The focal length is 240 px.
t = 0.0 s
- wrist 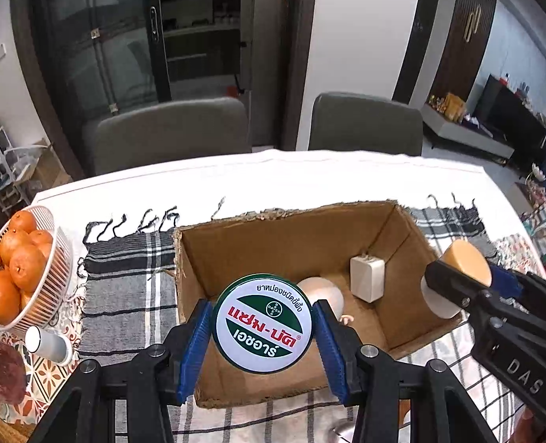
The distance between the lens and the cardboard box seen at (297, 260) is 28.2 cm.
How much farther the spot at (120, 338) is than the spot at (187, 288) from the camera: 7.0 cm.
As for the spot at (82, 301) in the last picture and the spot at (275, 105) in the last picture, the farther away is the spot at (275, 105) in the last picture.
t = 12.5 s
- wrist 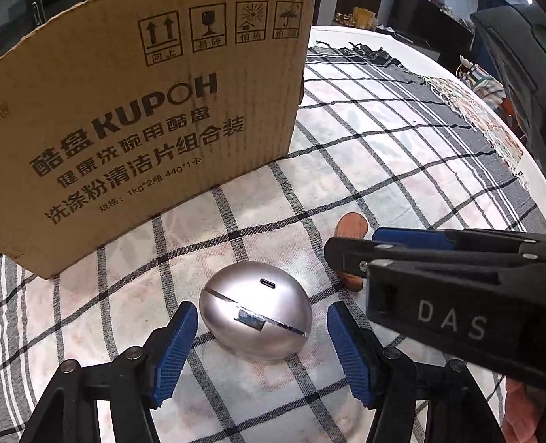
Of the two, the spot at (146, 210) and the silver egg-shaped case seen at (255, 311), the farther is the spot at (146, 210).
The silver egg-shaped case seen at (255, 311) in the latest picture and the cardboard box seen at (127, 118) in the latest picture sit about 11.4 cm from each other.
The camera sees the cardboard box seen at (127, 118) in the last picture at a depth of 9.3 cm.
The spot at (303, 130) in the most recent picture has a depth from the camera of 22.8 cm.
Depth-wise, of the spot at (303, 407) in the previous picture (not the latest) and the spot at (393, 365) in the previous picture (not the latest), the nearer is the spot at (393, 365) in the previous picture (not the latest).
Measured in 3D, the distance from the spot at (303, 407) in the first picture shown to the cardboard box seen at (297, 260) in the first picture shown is 18.5 cm.
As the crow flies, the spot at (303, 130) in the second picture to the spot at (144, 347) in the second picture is 22.1 cm.
